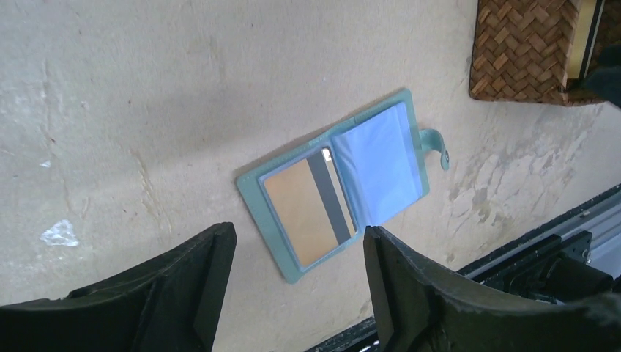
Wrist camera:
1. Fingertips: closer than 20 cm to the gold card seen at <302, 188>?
Yes.
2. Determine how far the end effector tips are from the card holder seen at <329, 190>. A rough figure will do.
Roughly 10 cm.
